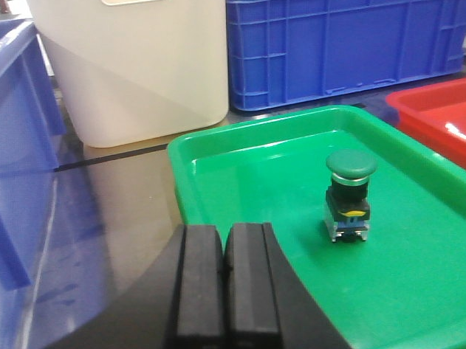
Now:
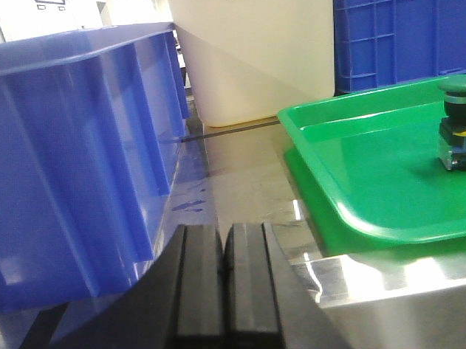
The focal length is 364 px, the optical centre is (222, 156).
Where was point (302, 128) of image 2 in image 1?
[193, 161]
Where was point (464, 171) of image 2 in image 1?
[347, 243]
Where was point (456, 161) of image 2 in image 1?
[340, 234]
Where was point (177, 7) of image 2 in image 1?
[38, 11]
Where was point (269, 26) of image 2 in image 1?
[156, 43]
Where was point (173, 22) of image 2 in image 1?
[34, 25]
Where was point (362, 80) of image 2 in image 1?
[255, 98]
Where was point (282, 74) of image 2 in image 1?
[172, 94]
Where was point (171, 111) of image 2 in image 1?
[36, 145]
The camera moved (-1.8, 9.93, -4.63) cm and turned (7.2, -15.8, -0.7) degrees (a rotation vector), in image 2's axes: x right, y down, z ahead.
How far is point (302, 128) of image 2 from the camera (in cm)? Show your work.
Match in image 1: (193, 161)
Lens distortion: small
With the camera's turn undone = (193, 161) rotated by (-7.2, 15.8, 0.7) degrees = (294, 208)
Shift in y = 208 - 128 = 80 px
Pixels from centre = 208 - 156 = 52 px
Depth = (focal length × move down - pixels from centre × move ahead) / shift = (364 × 9.93 - 52 × (-4.63)) / 80 = (3614.52 - (-240.76)) / 80 = 3855.28 / 80 = 48.2 cm
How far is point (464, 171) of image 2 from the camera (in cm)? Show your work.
Match in image 1: (347, 243)
Lens distortion: small
With the camera's turn undone = (347, 243) rotated by (-7.2, 15.8, 0.7) degrees = (482, 314)
Shift in y = 314 - 171 = 143 px
Pixels from centre = 314 - 156 = 158 px
Depth = (focal length × move down - pixels from centre × move ahead) / shift = (364 × 9.93 - 158 × (-4.63)) / 143 = (3614.52 - (-731.54)) / 143 = 4346.06 / 143 = 30.4 cm
